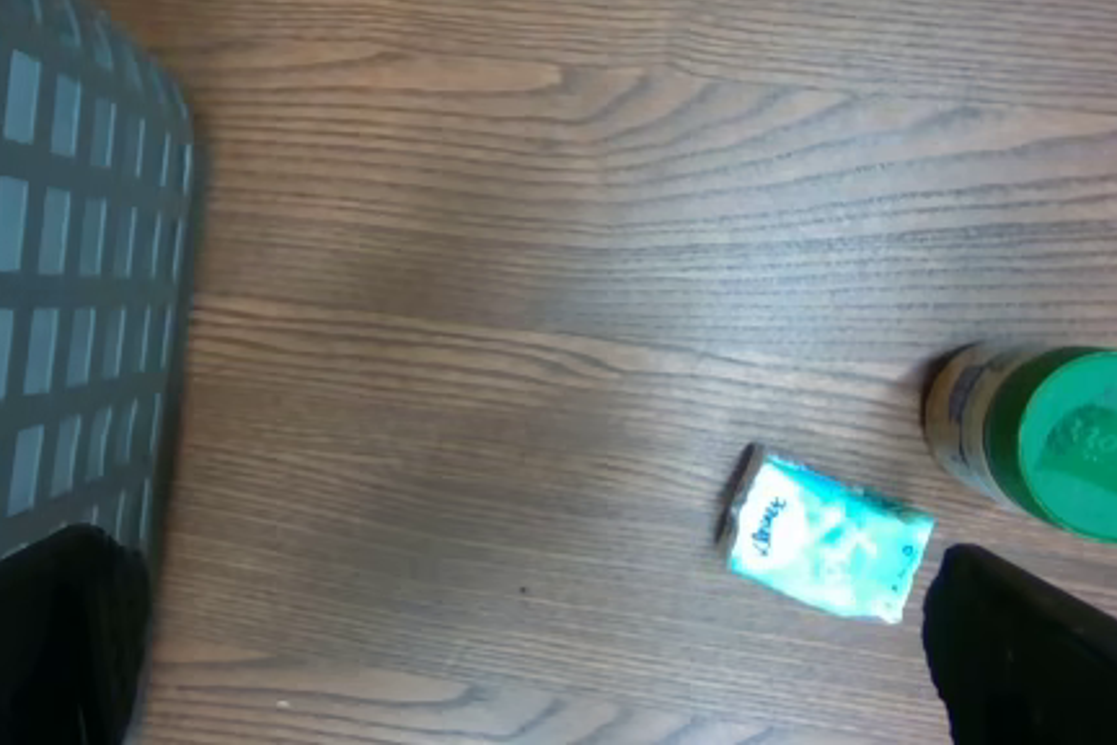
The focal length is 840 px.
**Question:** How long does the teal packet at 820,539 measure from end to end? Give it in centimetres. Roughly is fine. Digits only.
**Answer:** 8

